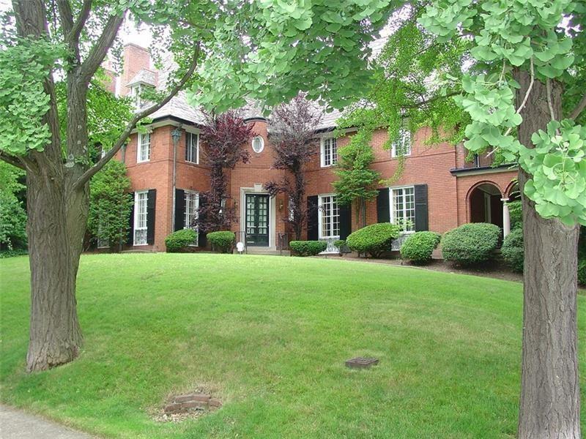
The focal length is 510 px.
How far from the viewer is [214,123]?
65.5ft

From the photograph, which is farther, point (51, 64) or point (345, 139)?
point (345, 139)

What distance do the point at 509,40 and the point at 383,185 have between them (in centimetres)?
1660

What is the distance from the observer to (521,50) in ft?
9.11

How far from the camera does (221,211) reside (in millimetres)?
20094

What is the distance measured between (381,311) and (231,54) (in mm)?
5220

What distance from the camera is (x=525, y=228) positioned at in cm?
387

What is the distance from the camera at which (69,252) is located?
7254 mm

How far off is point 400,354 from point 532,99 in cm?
363

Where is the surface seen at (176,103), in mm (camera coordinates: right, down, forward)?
(-4715, -4715, 20688)

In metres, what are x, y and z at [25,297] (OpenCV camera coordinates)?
(-5.28, 1.54, 10.05)

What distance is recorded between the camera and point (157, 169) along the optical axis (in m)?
20.2

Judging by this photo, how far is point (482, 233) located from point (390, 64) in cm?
786

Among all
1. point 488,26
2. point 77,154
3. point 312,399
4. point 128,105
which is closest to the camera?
point 488,26

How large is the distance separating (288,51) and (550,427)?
127 inches

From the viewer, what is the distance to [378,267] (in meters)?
13.4

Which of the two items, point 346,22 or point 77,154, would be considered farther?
point 77,154

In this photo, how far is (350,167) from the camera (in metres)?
19.6

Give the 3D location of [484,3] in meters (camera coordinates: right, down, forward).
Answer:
(1.12, -1.26, 2.97)

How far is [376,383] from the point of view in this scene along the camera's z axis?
5.41m

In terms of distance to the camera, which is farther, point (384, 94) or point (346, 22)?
point (384, 94)

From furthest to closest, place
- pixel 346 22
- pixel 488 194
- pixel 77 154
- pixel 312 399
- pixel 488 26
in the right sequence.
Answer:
pixel 488 194 > pixel 77 154 > pixel 312 399 > pixel 346 22 > pixel 488 26

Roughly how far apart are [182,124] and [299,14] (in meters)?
17.7
